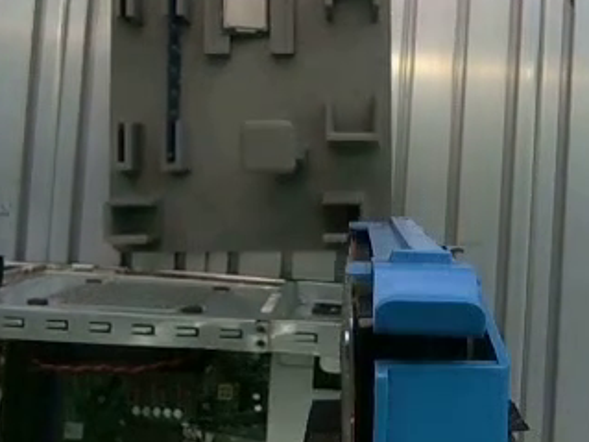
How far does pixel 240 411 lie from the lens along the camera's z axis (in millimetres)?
537

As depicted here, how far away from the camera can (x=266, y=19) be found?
1.738 ft

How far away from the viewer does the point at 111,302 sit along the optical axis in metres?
0.409

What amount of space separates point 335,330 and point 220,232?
0.192 metres

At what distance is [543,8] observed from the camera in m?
0.528

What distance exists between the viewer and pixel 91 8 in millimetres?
556

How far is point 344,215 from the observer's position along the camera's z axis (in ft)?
1.686

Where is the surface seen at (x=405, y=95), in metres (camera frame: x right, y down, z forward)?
(0.083, -0.094, 0.539)

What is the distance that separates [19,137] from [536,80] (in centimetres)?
39.1

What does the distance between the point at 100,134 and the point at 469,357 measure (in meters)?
0.482

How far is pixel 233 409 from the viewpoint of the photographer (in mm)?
538

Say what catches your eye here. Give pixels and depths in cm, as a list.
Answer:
- grey holder plate (250, 97): 54.0 cm
- blue carrier (429, 411): 11.5 cm

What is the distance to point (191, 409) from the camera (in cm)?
54.1

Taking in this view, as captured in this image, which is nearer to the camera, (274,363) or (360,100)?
(274,363)

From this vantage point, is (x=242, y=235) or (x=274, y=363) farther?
(x=242, y=235)

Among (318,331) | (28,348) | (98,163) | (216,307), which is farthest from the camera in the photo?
(98,163)

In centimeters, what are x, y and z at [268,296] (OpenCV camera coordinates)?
(-1.5, 4.5, 45.5)

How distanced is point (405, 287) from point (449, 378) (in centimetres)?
1.6
